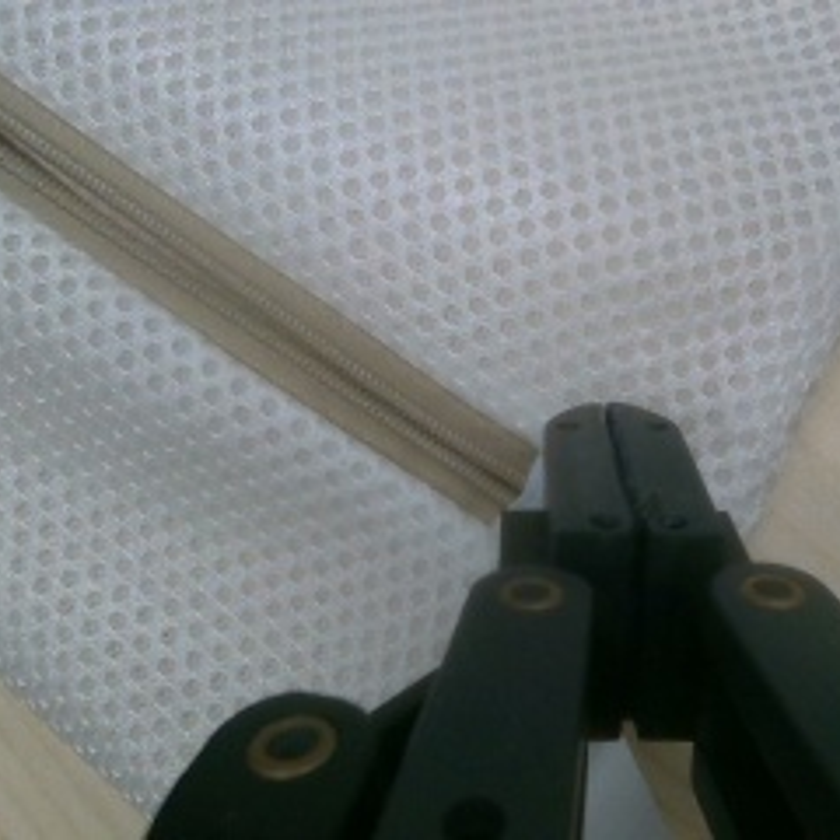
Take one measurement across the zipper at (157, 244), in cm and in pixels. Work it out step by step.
True span ≈ 1.2 cm
Edges: (132, 281), (184, 206)
Span in the image = √((184 − 132)² + (281 − 206)²) = 91 px
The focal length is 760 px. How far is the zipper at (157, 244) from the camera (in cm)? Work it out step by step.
Depth = focal length × true span ÷ span in the image = 760 × 1.2 ÷ 91 = 10.0 cm
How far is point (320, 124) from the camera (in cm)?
10.4
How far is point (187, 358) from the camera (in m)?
0.096
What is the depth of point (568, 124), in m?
0.115
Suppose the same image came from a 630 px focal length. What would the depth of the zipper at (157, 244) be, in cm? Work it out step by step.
Depth = focal length × true span ÷ span in the image = 630 × 1.2 ÷ 91 = 8.3 cm
